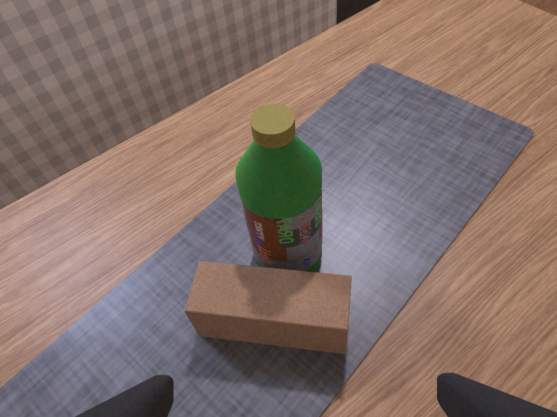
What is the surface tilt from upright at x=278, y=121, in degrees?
90
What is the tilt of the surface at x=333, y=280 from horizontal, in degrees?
0
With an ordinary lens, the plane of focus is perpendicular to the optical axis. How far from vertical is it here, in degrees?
53
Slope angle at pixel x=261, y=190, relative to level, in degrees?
60
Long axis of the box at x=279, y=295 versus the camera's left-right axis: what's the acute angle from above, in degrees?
9
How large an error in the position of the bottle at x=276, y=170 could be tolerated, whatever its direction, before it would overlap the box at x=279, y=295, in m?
0.015
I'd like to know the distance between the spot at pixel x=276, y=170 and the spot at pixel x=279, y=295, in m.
0.103
